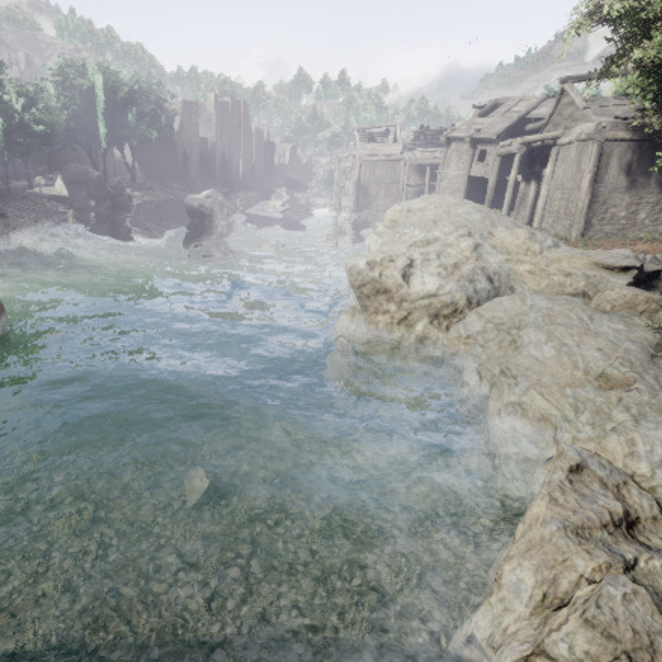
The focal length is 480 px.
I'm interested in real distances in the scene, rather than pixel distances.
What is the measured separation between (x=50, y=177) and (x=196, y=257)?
20.4m

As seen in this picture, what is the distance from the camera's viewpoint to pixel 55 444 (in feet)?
30.3

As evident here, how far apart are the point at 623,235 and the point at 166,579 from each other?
2696cm

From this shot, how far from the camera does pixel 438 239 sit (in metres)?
16.2

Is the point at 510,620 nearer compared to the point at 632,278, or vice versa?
the point at 510,620

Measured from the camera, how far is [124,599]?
614cm

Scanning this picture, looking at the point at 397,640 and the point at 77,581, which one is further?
the point at 77,581

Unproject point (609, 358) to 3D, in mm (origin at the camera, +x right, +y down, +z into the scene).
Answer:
(5335, 500, 9889)

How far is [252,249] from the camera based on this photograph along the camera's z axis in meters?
33.2

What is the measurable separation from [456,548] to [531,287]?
1036 centimetres

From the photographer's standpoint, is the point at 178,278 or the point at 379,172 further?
the point at 379,172

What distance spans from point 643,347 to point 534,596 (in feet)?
23.3

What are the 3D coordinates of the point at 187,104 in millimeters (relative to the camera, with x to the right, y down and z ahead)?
(-18648, -29316, 60151)

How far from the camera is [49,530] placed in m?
7.15

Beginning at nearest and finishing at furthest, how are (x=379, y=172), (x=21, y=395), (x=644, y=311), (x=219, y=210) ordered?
(x=21, y=395)
(x=644, y=311)
(x=219, y=210)
(x=379, y=172)

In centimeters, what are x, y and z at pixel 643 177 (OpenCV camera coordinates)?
(1512, -759, 2493)

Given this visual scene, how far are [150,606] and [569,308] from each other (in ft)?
35.5

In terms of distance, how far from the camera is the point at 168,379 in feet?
41.9

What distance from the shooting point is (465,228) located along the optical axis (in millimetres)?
17611

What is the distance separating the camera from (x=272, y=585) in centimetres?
654

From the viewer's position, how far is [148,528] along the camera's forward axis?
24.2 feet

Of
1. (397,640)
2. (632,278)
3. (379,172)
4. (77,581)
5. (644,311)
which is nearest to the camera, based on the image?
(397,640)

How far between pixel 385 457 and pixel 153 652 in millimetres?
6734
